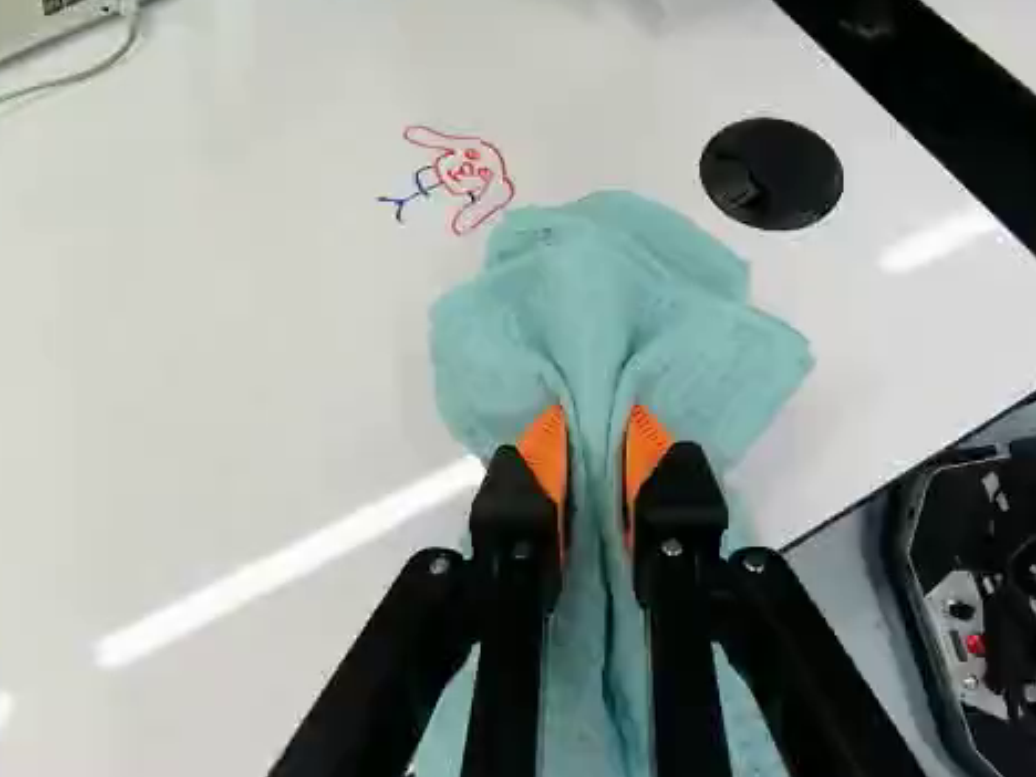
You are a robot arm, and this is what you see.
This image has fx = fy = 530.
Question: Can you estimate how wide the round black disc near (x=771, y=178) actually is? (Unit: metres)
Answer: 0.088m

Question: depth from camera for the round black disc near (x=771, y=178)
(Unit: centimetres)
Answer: 33.0cm

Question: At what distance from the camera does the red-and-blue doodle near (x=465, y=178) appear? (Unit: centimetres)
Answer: 34.1cm

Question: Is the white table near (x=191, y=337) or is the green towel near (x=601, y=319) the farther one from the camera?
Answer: the white table

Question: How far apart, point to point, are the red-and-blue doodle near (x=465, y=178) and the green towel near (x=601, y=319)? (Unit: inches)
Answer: 8.2in

